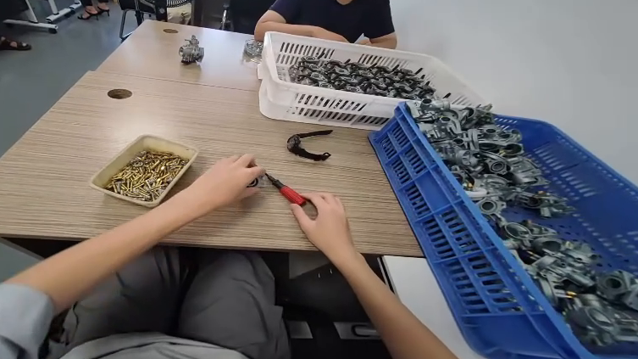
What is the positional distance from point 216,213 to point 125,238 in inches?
10.97

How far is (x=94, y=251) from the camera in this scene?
0.18 meters

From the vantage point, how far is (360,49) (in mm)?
1186

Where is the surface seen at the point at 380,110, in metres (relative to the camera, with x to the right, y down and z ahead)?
(0.155, -0.249, 0.783)

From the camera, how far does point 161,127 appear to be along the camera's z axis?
1011mm

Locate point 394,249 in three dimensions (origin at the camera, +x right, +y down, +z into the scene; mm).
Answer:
(129, 170, 580)

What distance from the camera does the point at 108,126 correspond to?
976 mm

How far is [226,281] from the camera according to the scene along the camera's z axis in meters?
0.57

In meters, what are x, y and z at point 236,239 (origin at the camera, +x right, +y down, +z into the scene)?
(-0.147, 0.143, 0.472)

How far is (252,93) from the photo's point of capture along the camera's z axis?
1021mm

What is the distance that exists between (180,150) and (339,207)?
34.0 cm

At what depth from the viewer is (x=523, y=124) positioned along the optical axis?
100.0cm

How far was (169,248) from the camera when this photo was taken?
578 mm

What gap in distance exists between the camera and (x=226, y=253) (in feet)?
2.06

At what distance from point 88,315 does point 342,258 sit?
1.555ft
